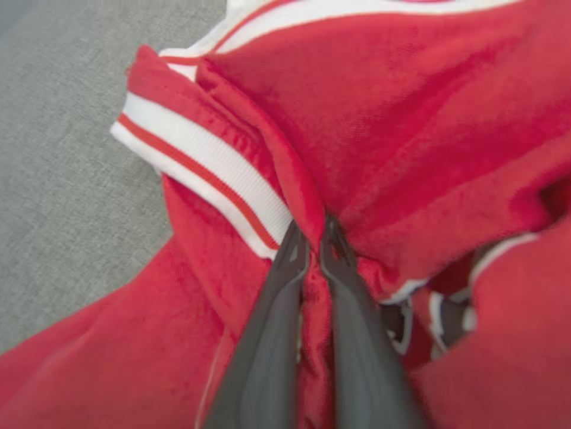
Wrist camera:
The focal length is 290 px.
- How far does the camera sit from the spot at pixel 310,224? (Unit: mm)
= 87
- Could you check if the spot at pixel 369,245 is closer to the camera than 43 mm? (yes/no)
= No.
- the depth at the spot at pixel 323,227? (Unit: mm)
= 90
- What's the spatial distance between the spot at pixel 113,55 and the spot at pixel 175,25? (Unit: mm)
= 34
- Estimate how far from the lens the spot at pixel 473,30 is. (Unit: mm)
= 63
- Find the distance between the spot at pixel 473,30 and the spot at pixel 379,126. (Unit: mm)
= 31
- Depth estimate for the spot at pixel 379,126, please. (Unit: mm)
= 72
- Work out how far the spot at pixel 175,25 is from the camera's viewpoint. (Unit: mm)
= 147
